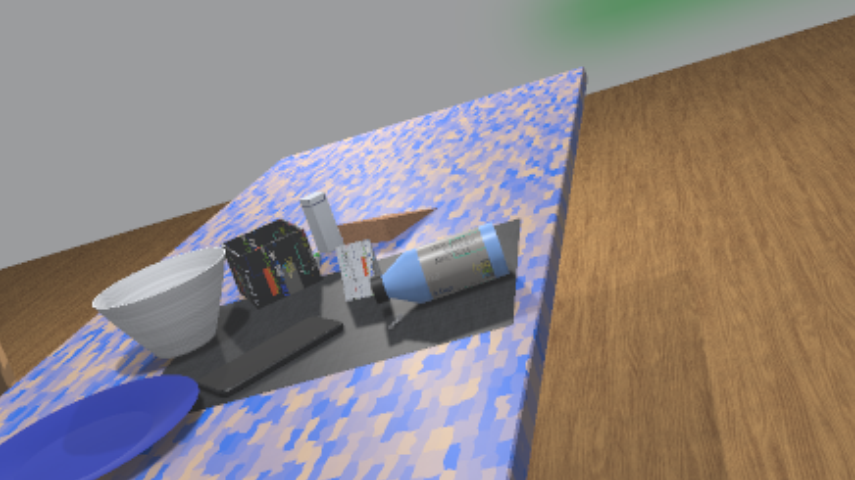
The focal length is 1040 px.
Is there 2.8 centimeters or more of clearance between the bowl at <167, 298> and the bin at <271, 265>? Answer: no
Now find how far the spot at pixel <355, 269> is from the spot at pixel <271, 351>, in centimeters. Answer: 15.1 centimeters
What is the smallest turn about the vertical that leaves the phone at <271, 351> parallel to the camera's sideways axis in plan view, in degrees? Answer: 37 deg
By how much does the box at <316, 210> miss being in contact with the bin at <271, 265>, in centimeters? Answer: 4.0 centimeters
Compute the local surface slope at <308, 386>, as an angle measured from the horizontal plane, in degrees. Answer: 0 deg
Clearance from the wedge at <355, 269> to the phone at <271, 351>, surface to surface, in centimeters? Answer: 5.0 centimeters
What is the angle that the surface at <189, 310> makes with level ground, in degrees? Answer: 62 deg
